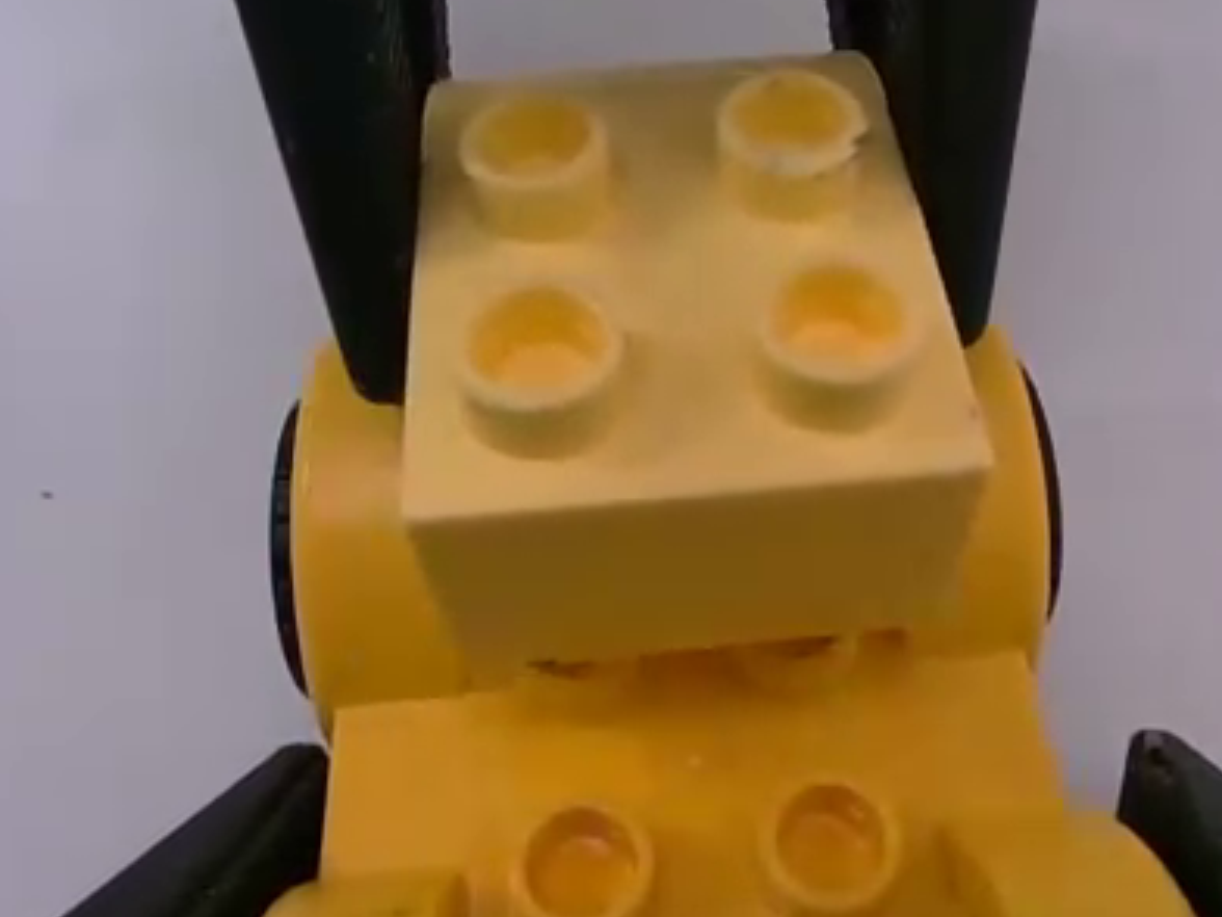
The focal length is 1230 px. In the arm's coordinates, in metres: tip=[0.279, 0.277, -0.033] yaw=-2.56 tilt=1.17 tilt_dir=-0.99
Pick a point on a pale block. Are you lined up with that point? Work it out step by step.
Pale block: pixel (687, 506)
Where the gripper would land if it went straight down: (726, 811)
Offset right in the image ≈ -0.003 m
Offset up in the image ≈ 0.003 m
Image right, in the arm's axes = (cos(yaw), sin(yaw)) = (cos(-2.56), sin(-2.56)) = (-0.836, -0.549)
Image up, in the arm's axes = (-sin(yaw), cos(yaw)) = (0.549, -0.836)
Move = offset right · image right + offset up · image up = -0.003 · (-0.836, -0.549) + 0.003 · (0.549, -0.836) = (0.004, -0.001) m
New position = tip + move = (0.279, 0.277) + (0.004, -0.001) = (0.283, 0.276) m
Length of the move = √(0.004² + (-0.001)²) = 0.004 m
Lined up (within 0.02 m)? 0.004 < 0.02, so yes
